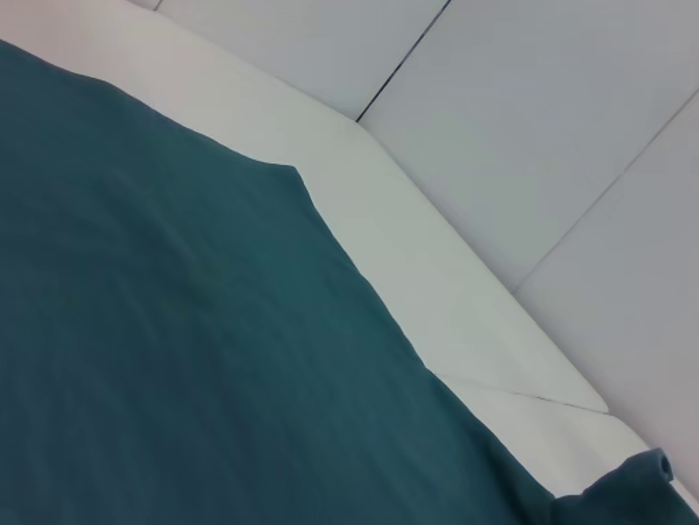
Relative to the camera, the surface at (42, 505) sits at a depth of 29.7 cm.
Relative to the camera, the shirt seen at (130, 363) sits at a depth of 39.5 cm.
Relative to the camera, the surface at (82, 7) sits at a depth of 78.3 cm.
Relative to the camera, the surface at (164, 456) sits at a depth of 35.8 cm.
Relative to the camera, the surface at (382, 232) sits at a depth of 86.0 cm.
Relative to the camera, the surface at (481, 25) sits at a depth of 113.1 cm.
